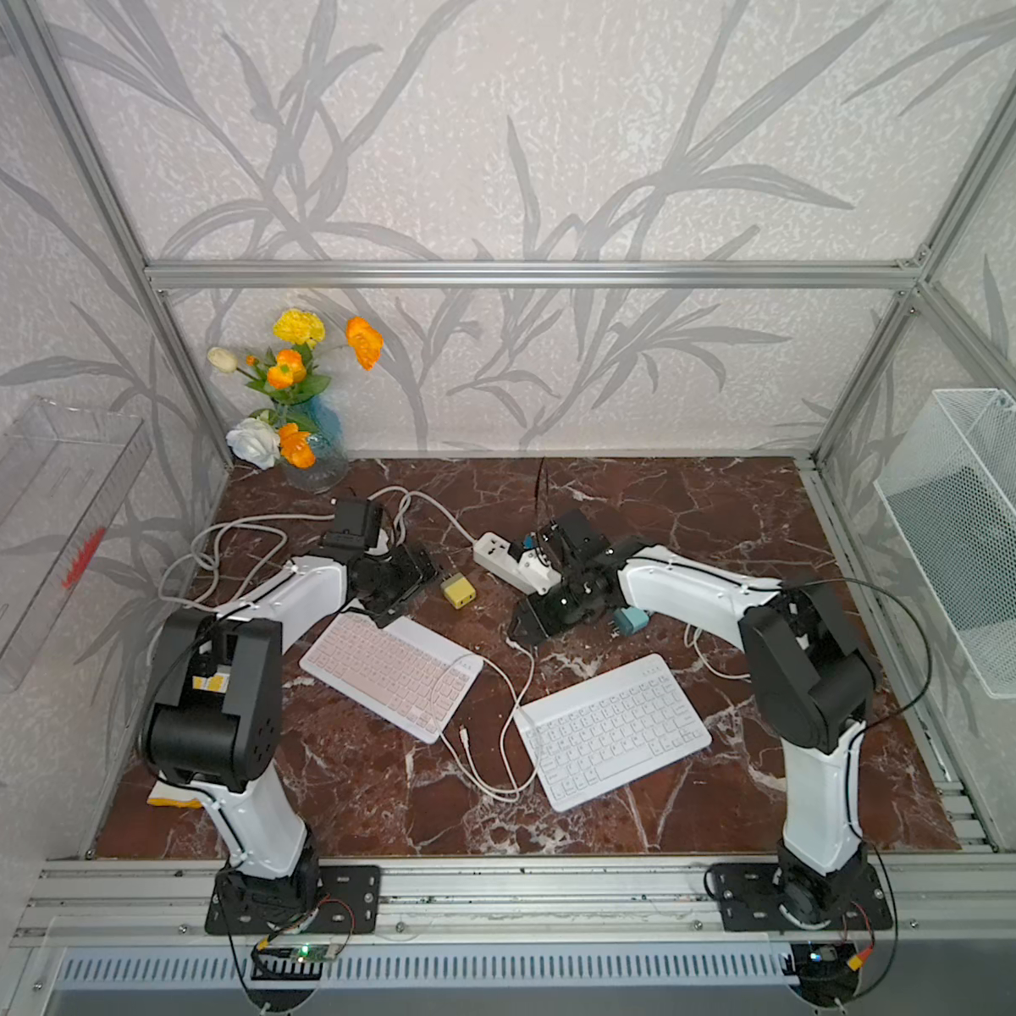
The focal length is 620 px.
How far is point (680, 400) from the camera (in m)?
1.19
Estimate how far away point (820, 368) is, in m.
1.13
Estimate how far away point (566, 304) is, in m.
1.03
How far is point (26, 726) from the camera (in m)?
0.76
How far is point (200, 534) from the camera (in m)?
1.12
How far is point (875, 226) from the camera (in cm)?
93.2
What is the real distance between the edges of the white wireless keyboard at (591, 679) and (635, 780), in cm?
14.7
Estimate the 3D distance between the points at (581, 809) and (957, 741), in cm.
58.0
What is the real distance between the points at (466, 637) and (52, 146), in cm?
86.1
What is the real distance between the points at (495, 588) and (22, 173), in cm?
82.9
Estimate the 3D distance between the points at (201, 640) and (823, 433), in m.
1.16
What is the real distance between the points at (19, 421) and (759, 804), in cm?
103.9
